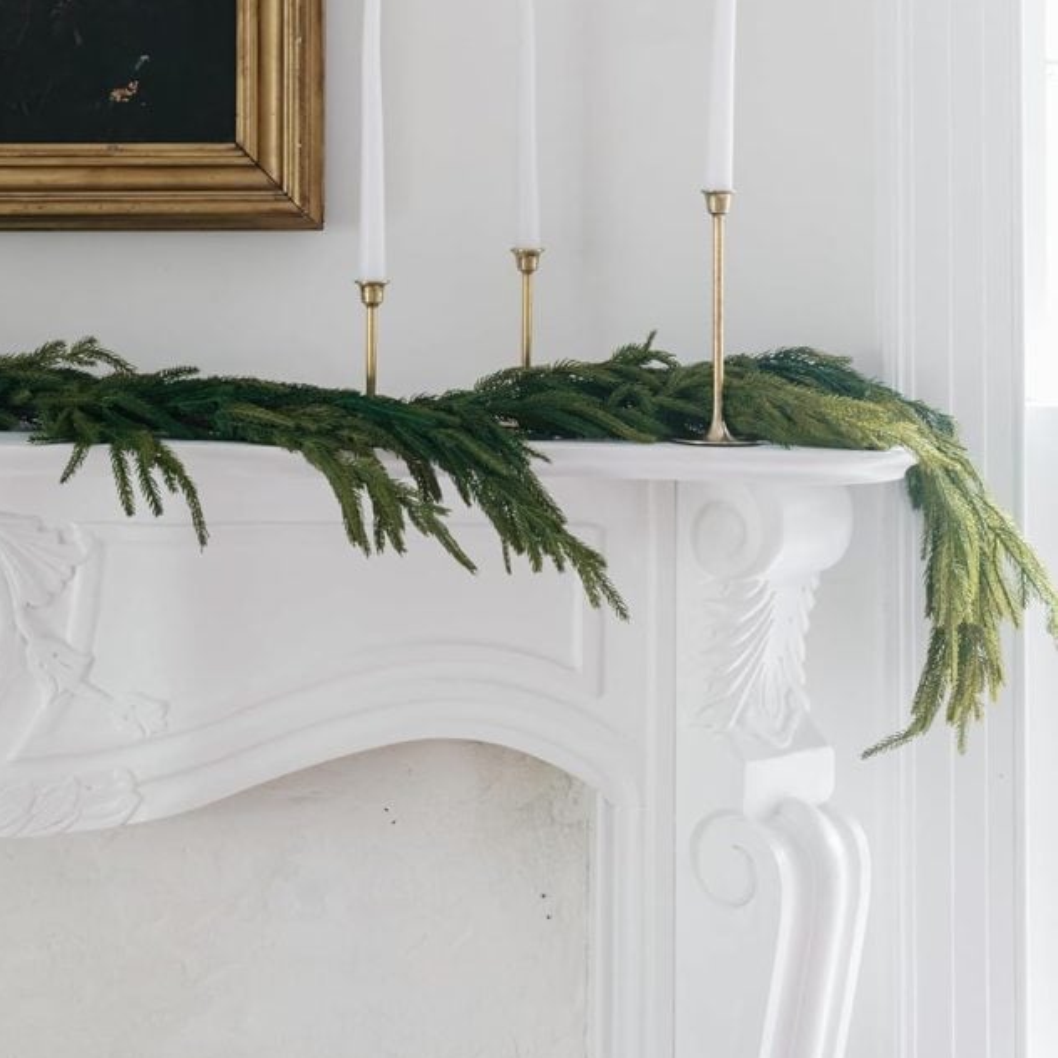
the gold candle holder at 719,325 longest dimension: 0.20 m
